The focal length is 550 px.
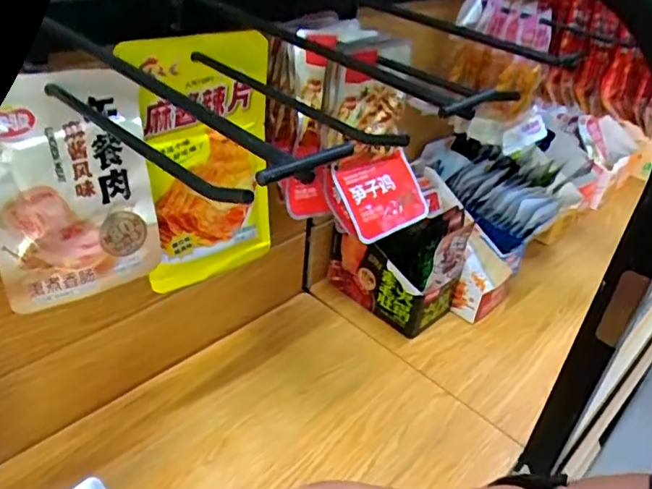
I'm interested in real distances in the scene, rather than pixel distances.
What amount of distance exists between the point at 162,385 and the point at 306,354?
154 mm

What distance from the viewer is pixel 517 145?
2.144 feet

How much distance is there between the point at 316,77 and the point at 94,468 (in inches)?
15.02

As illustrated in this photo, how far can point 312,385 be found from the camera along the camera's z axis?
1.892 feet

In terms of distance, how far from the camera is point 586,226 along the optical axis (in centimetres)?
87.8

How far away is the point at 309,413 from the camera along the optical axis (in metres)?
0.548

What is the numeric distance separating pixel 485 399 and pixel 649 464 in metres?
1.844

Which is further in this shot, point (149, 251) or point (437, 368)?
point (437, 368)

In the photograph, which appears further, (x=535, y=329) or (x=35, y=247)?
(x=535, y=329)

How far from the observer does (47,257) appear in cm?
34.9

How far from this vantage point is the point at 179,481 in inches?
19.06

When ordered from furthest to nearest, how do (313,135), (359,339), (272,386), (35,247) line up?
(359,339)
(272,386)
(313,135)
(35,247)

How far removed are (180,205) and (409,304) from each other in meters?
0.309

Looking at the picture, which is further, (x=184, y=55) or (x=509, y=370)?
(x=509, y=370)

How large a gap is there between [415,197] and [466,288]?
0.231 meters

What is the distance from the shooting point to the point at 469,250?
0.714 m

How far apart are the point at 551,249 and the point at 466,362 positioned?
0.285 metres

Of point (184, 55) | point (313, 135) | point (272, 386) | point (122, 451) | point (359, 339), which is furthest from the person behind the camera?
point (359, 339)

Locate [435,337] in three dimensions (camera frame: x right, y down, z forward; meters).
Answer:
(0.129, 0.110, 0.652)

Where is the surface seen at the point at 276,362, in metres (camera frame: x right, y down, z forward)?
(-0.053, 0.127, 0.594)

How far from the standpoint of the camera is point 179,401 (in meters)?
0.539

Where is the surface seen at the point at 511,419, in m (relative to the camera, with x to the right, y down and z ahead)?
(0.189, 0.179, 0.565)

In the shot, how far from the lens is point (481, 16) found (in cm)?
62.7
